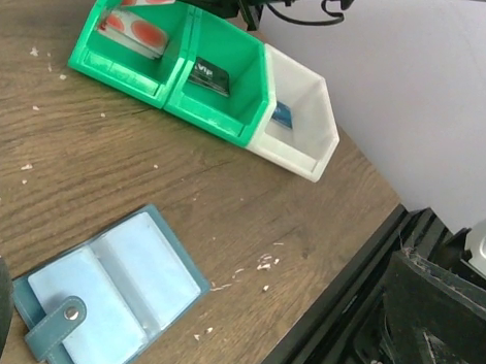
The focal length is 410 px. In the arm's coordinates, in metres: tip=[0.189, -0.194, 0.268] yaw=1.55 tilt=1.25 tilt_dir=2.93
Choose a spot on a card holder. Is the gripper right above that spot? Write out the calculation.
Card holder: at (94, 307)
Spot straight below the gripper: below the image
Gap right in the image ≈ 0.045 m
Gap up in the image ≈ 0.083 m
Image right, in the arm's axes = (cos(yaw), sin(yaw)) = (cos(1.55), sin(1.55)) = (0.021, 1.000)
Image up, in the arm's axes = (-sin(yaw), cos(yaw)) = (-1.000, 0.021)
Move = gap right × image right + gap up × image up = 0.045 × (0.021, 1.000) + 0.083 × (-1.000, 0.021) = (-0.082, 0.047) m
Goal = tip + move = (0.189, -0.194) + (-0.082, 0.047) = (0.107, -0.147) m
Distance to move = √((-0.082)² + 0.047²) = 0.095 m
Lined up (within 0.02 m)? 0.095 ≥ 0.02, so no
